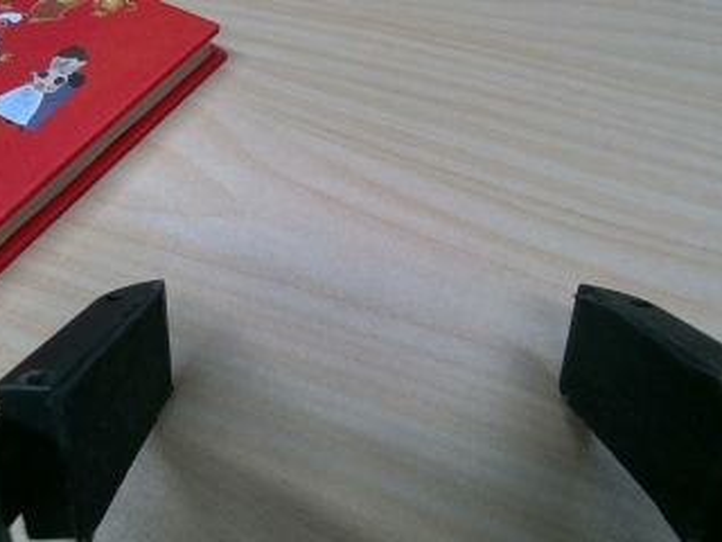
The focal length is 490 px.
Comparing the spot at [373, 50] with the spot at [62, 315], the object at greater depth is the spot at [373, 50].
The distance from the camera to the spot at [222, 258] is 0.113 m.
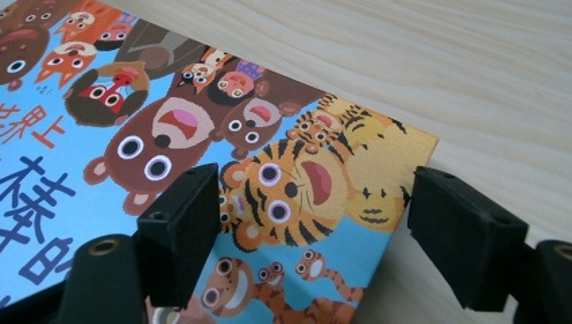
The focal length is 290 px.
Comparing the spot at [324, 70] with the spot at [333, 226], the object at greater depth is the spot at [324, 70].
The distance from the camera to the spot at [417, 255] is 0.121 m.
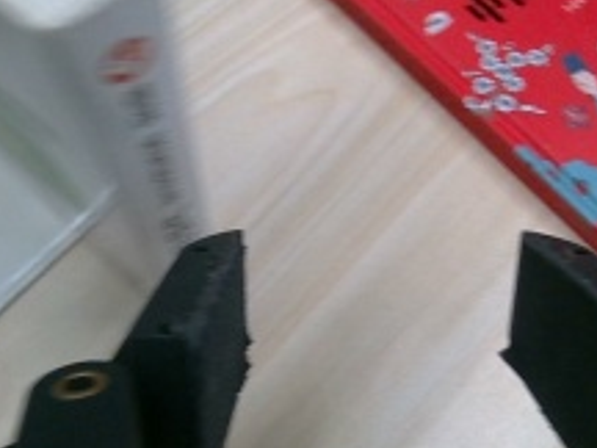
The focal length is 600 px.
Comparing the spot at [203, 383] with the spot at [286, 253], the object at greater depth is the spot at [286, 253].
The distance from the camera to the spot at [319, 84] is 0.221 m.
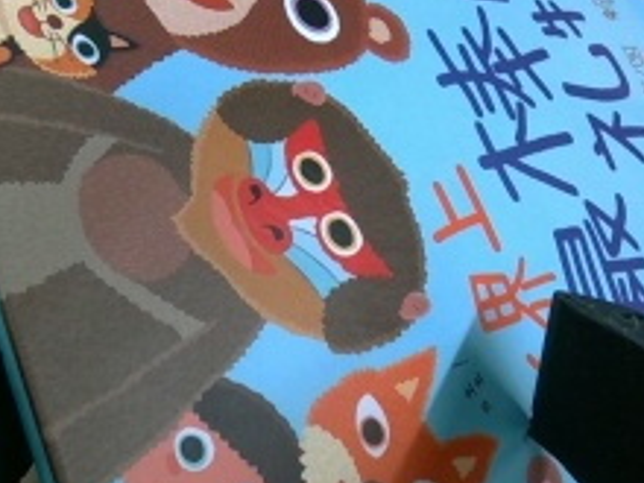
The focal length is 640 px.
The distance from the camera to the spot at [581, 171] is 0.140 m.
